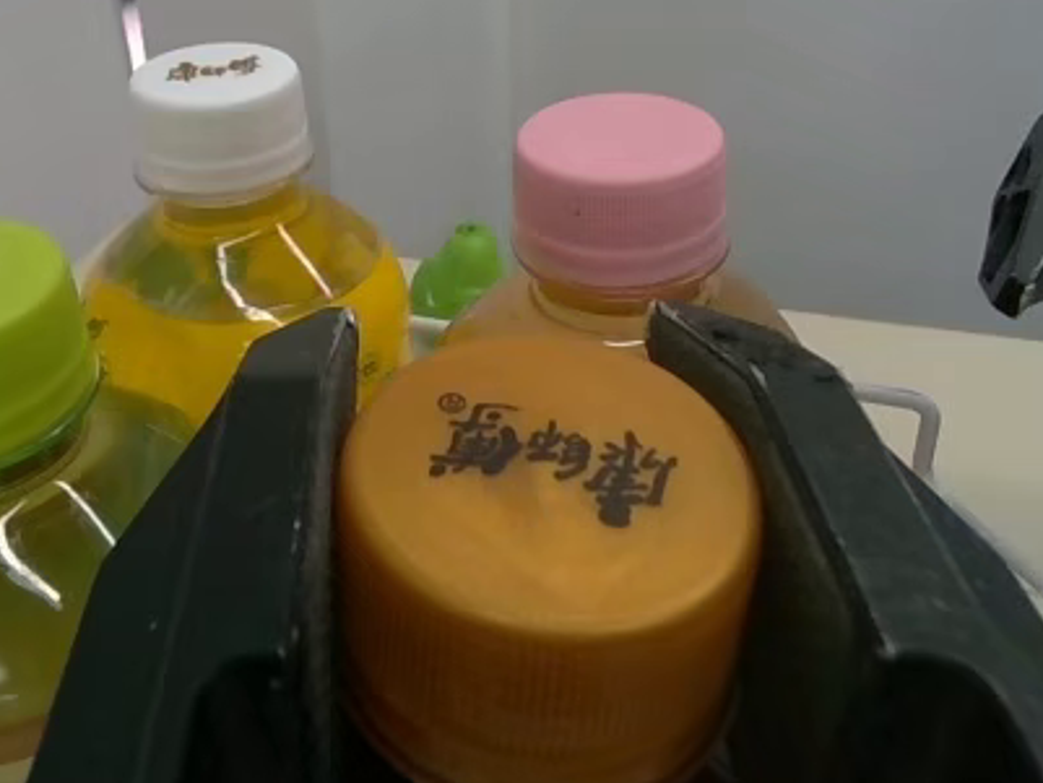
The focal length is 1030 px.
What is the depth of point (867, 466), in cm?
6.8
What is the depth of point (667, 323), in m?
0.090
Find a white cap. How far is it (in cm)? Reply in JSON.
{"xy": [219, 105], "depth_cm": 16.5}
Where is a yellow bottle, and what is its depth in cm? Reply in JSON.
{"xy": [237, 251], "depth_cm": 18.2}
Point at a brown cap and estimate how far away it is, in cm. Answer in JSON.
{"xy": [550, 508], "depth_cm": 6.8}
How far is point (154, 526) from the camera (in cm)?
6.4
